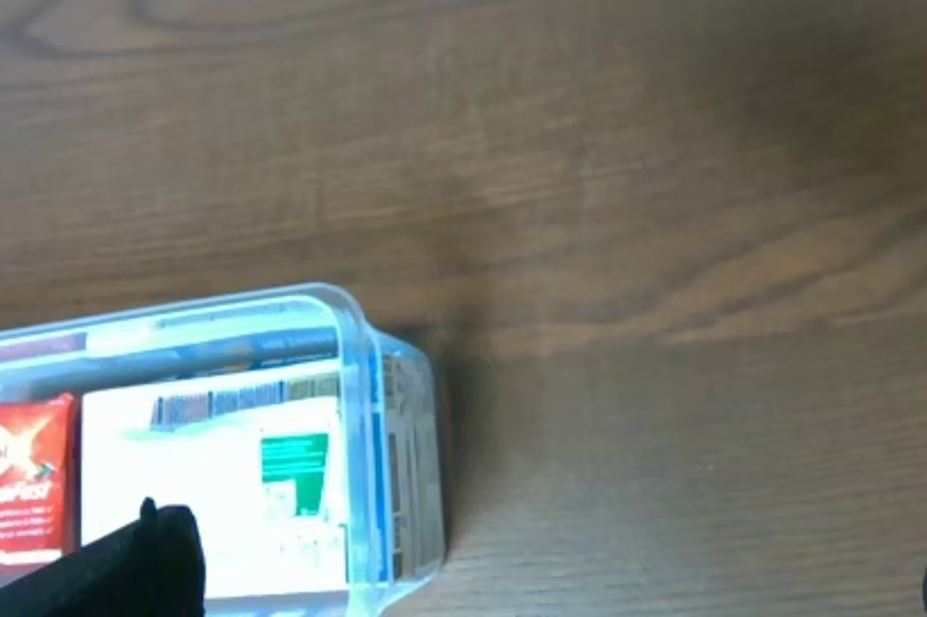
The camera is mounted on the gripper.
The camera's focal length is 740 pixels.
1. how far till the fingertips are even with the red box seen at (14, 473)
0.195 m
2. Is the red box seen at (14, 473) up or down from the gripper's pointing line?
Down
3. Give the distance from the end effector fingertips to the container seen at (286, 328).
0.237 m
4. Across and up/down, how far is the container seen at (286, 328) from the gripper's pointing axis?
Left: 0.115 m / down: 0.064 m
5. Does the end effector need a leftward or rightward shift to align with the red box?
Left
